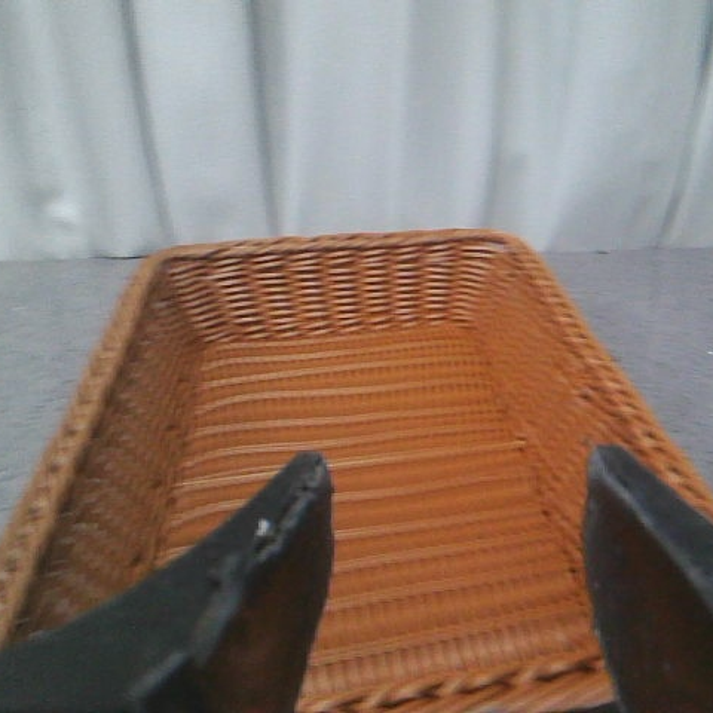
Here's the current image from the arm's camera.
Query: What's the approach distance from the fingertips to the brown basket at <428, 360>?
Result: Roughly 327 millimeters.
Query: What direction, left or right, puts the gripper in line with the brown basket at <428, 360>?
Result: Looks like left.
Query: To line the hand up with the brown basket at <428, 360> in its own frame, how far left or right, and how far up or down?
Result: The gripper should go 13 millimeters left and 109 millimeters down.
